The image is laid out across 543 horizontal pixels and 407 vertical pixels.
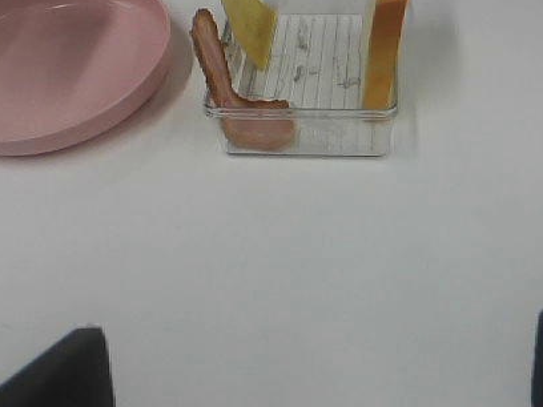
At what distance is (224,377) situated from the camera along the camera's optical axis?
0.38 metres

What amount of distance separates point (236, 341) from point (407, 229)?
131 mm

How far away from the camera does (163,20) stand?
55.9 cm

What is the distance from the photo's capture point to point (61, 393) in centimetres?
10.1

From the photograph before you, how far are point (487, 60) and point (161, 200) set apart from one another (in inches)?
11.04

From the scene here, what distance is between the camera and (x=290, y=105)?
51.6 centimetres

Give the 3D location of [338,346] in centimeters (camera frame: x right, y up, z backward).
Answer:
(3.9, -8.2, -38.1)

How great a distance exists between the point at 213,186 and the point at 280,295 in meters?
0.10

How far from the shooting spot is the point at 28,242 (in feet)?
1.50

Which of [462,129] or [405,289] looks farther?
[462,129]

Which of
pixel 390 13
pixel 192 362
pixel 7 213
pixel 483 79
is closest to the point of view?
pixel 192 362

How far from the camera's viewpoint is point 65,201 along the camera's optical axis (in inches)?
18.77

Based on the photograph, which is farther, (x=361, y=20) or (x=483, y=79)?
(x=361, y=20)

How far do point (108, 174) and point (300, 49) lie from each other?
192mm

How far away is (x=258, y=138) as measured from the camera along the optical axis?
0.47 metres

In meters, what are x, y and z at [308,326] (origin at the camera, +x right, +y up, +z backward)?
(0.022, -0.072, -0.391)

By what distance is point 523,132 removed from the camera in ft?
1.55

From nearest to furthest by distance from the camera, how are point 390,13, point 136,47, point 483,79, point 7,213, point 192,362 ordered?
point 192,362, point 390,13, point 7,213, point 483,79, point 136,47

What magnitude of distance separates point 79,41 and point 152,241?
230 mm

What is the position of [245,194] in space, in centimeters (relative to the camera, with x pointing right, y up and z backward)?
(-1.8, 0.6, -46.3)

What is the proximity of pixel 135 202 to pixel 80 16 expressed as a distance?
0.747ft

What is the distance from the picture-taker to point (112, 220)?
0.46m
